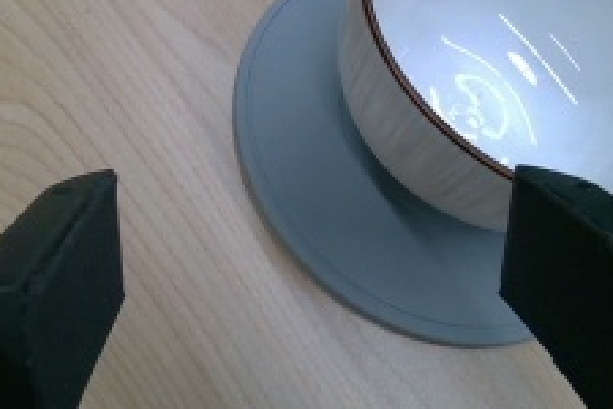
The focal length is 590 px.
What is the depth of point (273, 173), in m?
0.199
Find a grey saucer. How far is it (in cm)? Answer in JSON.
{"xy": [404, 263], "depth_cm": 19.6}
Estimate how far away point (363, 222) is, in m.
0.199
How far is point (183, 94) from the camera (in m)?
0.209
